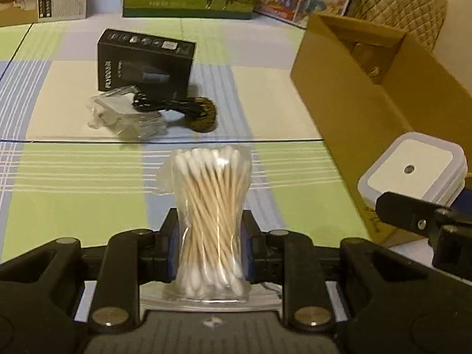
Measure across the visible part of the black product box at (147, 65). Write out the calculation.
Actual span ≈ 12.5 cm
Edge pixels: (97, 58), (190, 71)
Span in the image = √((190 − 97)² + (71 − 58)²) = 94 px
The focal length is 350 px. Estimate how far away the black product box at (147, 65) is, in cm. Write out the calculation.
Distance from the camera = focal length × actual span ÷ span in the image = 350 × 12.5 ÷ 94 = 46.5 cm
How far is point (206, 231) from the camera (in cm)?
14.0
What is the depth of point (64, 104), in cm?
44.0
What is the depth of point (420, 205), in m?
0.164
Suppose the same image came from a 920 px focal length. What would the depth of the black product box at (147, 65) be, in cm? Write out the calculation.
Distance from the camera = focal length × actual span ÷ span in the image = 920 × 12.5 ÷ 94 = 122.3 cm
